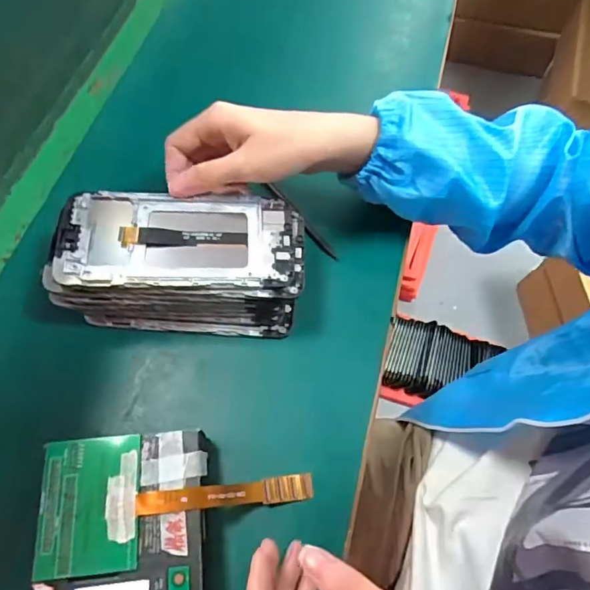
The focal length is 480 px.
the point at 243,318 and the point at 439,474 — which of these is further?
the point at 439,474

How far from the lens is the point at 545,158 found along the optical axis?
37.6cm

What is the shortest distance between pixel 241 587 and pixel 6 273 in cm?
29.7

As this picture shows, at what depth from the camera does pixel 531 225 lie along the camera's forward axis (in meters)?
0.39

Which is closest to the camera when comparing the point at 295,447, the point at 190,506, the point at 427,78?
the point at 190,506

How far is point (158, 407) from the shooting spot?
1.145 feet

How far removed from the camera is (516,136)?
36.6 cm

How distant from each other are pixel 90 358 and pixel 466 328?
107.4 centimetres

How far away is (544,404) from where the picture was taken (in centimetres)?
37.9

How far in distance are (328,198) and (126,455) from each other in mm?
263

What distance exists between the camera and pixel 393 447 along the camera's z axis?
1.597 ft

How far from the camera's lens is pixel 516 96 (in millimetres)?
1599

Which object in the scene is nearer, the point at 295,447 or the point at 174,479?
the point at 174,479

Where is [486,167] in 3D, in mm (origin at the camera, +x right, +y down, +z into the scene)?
(141, -94, 355)

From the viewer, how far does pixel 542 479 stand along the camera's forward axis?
33.8 centimetres

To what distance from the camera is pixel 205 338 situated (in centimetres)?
36.2

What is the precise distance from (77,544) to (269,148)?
26.9cm

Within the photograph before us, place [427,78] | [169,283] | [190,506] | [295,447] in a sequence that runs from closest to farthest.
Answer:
1. [190,506]
2. [169,283]
3. [295,447]
4. [427,78]

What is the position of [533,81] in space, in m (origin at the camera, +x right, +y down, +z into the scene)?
(0.772, -0.690, 1.562)

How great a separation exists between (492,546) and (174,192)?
378mm

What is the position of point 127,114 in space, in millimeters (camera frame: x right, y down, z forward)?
(-225, -242, 645)

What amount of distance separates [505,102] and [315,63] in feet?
3.15

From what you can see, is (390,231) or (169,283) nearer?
(169,283)
